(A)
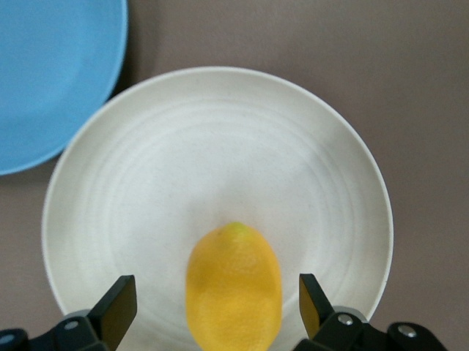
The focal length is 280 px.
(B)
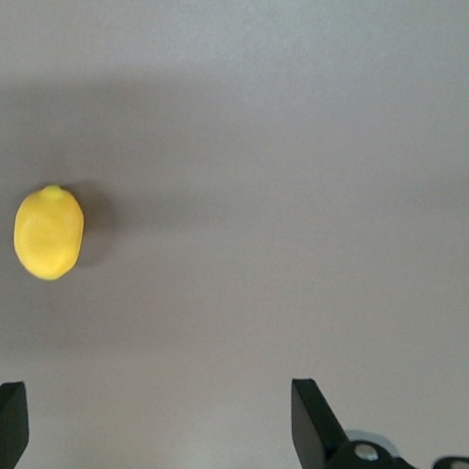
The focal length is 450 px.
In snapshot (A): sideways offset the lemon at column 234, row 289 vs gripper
0.010 meters to the right
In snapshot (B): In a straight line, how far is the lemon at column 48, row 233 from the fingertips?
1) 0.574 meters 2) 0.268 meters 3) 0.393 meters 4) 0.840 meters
2
